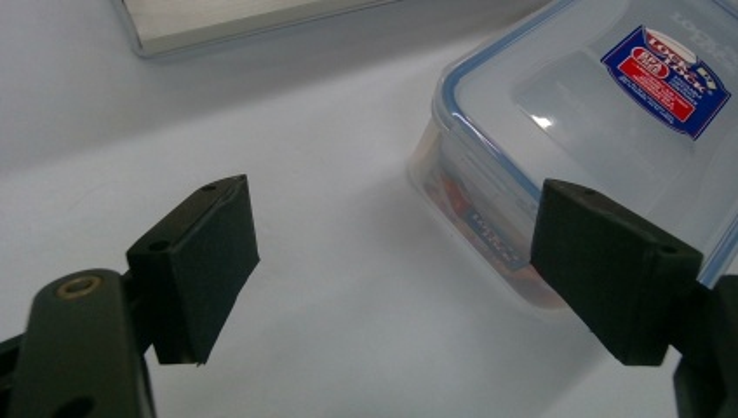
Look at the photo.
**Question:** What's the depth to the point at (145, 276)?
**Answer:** 7.0cm

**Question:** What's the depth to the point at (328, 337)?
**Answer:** 16.7cm

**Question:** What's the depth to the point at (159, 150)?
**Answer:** 18.7cm

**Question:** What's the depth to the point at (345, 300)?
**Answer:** 17.5cm

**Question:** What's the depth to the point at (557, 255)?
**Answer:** 9.9cm

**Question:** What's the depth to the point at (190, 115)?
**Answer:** 19.7cm

